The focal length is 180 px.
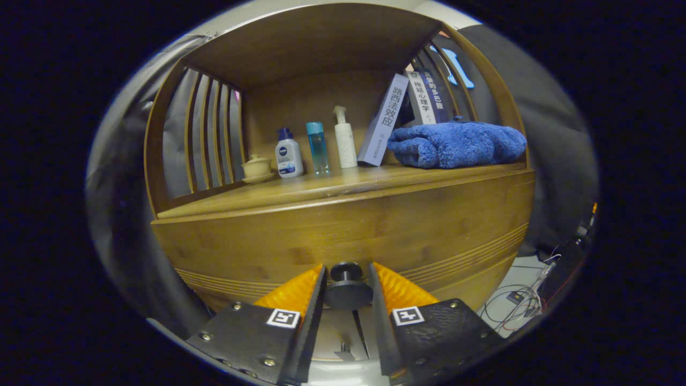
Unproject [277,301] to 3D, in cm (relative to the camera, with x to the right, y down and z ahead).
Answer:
(-4.1, 6.9, 8.2)

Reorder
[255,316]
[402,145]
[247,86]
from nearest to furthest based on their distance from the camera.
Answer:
[255,316]
[402,145]
[247,86]

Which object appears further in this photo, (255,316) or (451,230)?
(451,230)

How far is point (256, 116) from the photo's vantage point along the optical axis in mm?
432

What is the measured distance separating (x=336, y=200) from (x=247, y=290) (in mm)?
155

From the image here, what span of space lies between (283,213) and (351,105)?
0.452 meters

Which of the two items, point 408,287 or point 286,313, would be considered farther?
point 408,287

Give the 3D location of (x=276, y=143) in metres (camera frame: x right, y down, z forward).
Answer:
(-0.206, -0.188, 0.460)

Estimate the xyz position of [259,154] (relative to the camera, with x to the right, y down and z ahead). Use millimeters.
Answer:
(-261, -158, 464)

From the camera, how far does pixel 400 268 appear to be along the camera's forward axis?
0.147 m

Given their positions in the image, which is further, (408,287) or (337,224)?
(337,224)

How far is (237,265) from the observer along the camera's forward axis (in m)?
0.142

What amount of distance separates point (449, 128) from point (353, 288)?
0.195 meters

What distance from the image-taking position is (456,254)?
14.8 cm

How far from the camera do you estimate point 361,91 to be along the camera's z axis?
1.407 feet

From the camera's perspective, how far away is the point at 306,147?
18.30 inches

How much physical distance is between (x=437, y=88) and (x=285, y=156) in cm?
40.0

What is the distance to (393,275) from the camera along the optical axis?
116mm

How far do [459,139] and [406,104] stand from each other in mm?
260

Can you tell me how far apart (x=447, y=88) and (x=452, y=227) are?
1.105 ft

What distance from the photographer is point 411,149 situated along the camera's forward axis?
191 millimetres

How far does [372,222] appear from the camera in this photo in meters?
0.139

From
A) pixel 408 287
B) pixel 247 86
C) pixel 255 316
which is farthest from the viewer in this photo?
pixel 247 86
